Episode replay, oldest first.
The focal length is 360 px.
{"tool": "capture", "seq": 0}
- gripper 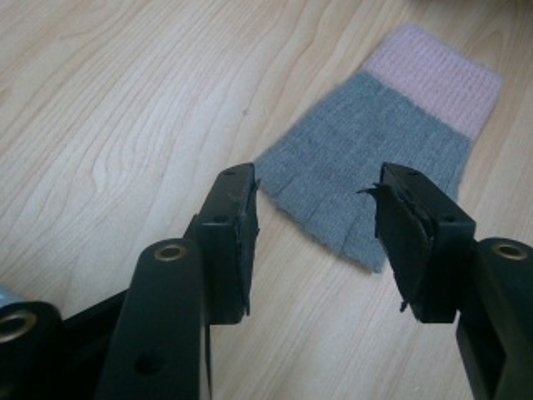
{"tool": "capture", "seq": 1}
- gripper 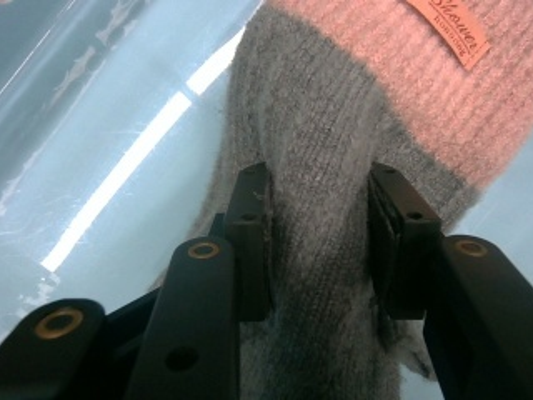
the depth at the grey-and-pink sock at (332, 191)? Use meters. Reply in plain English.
From where the picture was taken, the grey-and-pink sock at (332, 191) is about 0.095 metres away.

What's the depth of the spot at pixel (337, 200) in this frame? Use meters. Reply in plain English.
The camera depth at the spot at pixel (337, 200) is 0.095 metres.

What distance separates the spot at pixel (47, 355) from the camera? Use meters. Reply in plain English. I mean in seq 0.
Along the camera's viewing axis, the spot at pixel (47, 355) is 0.058 metres out.

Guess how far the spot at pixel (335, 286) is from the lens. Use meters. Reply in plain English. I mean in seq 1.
The spot at pixel (335, 286) appears at a camera distance of 0.092 metres.

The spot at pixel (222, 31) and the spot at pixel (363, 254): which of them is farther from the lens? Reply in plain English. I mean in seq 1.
Comparing how far the spot at pixel (222, 31) and the spot at pixel (363, 254) are from the camera, the farther is the spot at pixel (222, 31).

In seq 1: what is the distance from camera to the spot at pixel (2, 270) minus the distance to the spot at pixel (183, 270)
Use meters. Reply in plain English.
The offset in depth of the spot at pixel (2, 270) relative to the spot at pixel (183, 270) is 0.063 metres.

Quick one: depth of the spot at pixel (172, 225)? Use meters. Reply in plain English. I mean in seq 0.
By my estimate, the spot at pixel (172, 225) is 0.201 metres from the camera.

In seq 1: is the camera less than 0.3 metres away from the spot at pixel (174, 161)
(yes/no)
Yes.

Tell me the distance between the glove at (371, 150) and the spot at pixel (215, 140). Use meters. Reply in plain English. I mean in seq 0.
A straight line from the glove at (371, 150) to the spot at pixel (215, 140) would be 0.095 metres long.

